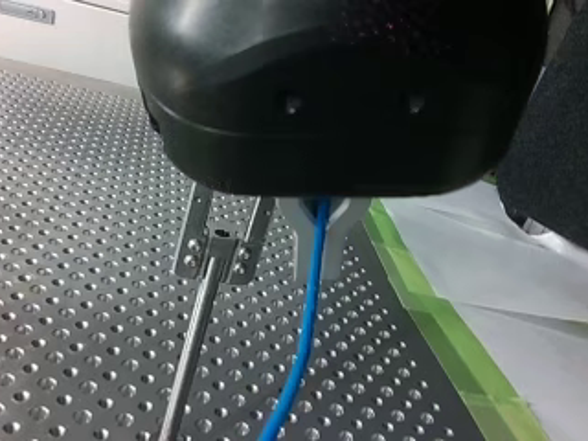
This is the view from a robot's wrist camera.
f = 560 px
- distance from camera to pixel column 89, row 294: 353 millimetres
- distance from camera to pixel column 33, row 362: 289 millimetres
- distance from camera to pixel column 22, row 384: 275 millimetres
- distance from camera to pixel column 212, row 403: 300 millimetres
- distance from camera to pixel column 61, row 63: 1170 millimetres
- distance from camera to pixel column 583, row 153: 784 millimetres
